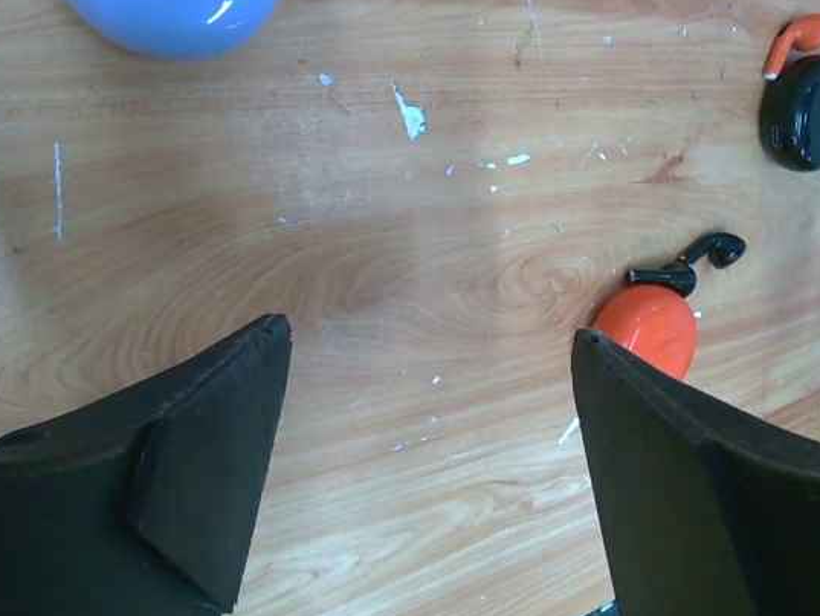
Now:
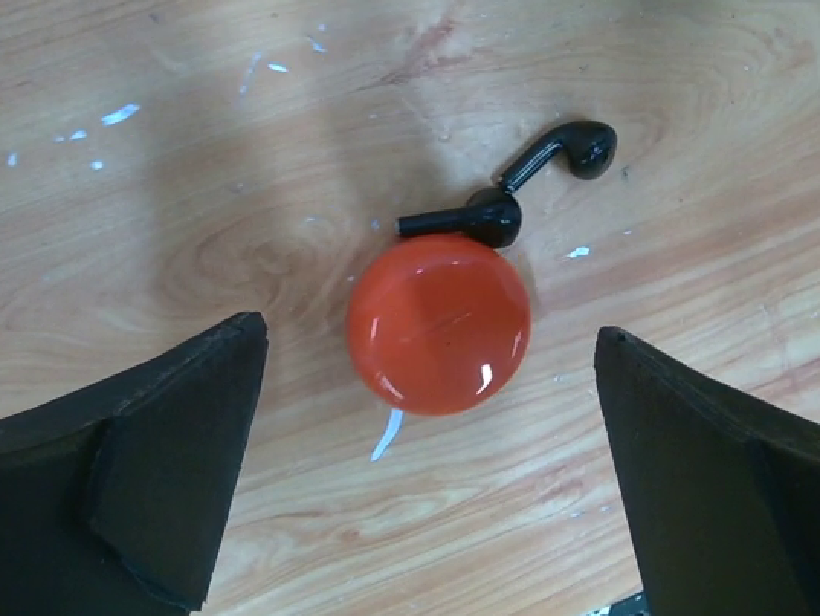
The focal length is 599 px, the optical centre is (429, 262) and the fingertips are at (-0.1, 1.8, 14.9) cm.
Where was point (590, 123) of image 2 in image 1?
[729, 234]
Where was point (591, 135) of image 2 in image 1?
[733, 242]
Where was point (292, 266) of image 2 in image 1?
[566, 288]
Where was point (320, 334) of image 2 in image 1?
[564, 340]
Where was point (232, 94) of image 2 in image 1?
[576, 165]
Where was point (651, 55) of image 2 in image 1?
[754, 203]
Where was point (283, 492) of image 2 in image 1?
[501, 462]
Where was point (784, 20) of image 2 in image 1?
[807, 201]
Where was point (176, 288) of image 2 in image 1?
[502, 288]
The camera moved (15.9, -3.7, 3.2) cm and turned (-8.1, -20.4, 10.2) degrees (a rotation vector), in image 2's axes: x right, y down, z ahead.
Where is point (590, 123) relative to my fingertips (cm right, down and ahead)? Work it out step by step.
In image 1: (729, 234)
Lens distortion: small
With the camera's turn undone = (729, 234) rotated by (8.1, 20.4, -10.2) degrees = (1062, 30)
Shift in x = 1062 - 590 = 472 px
Pixels from centre = 1062 - 429 = 633 px
Depth = (focal length · move right - pixels from centre · move ahead) / shift = (599 · 15.9 - 633 · 3.2) / 472 = (9524.1 - 2025.6) / 472 = 7498.5 / 472 = 15.9 cm
Right of the camera = (x - centre x) · depth / focal length = (590 - 429) · 15.9 / 599 = 4.3 cm
Down from the camera = (y - centre y) · depth / focal length = (123 - 262) · 15.9 / 599 = -3.7 cm
From the fingertips = (right, down, depth) - fingertips = (4.3, -3.7, 15.9) - (-0.1, 1.8, 14.9) = (4.4, -5.5, 1.0) cm
Between the fingers? no
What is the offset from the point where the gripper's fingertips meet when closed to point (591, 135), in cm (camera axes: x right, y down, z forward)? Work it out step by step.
In image 1: (733, 242)
Lens distortion: small
With the camera's turn undone = (733, 242) rotated by (8.1, 20.4, -10.2) degrees = (1070, 39)
Shift in x = 1070 - 591 = 479 px
Pixels from centre = 1070 - 429 = 641 px
Depth = (focal length · move right - pixels from centre · move ahead) / shift = (599 · 15.9 - 641 · 3.2) / 479 = (9524.1 - 2051.2) / 479 = 7472.9 / 479 = 15.6 cm
Right of the camera = (x - centre x) · depth / focal length = (591 - 429) · 15.6 / 599 = 4.2 cm
Down from the camera = (y - centre y) · depth / focal length = (135 - 262) · 15.6 / 599 = -3.3 cm
From the fingertips = (right, down, depth) - fingertips = (4.2, -3.3, 15.6) - (-0.1, 1.8, 14.9) = (4.3, -5.1, 0.7) cm
Between the fingers? no
